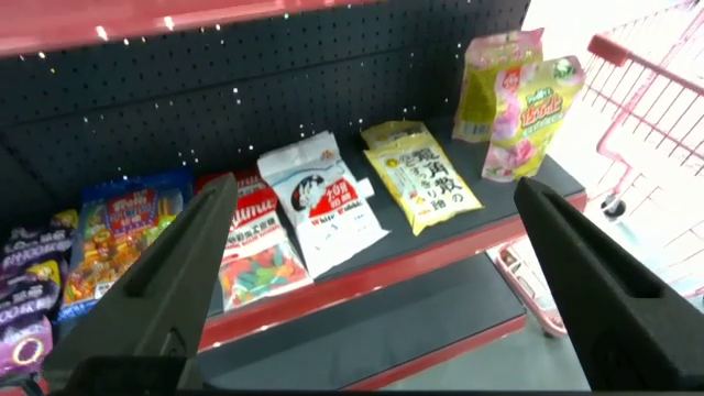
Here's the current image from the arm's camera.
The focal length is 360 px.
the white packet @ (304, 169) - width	12.6 centimetres
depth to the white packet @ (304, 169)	60.0 centimetres
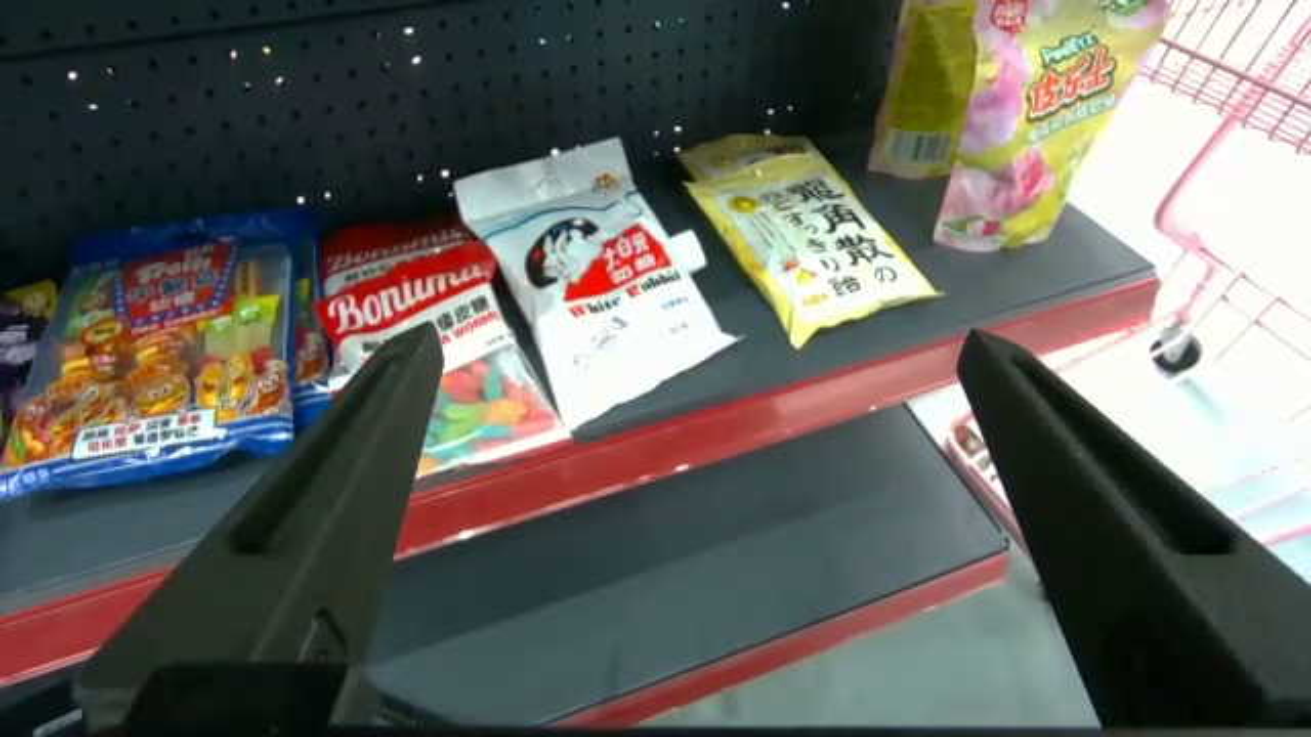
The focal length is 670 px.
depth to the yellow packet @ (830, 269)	51.2 centimetres
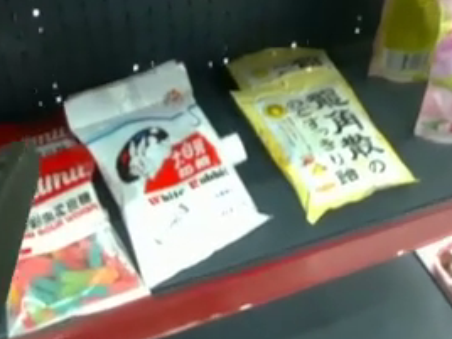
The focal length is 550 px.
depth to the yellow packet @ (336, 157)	58.7 centimetres
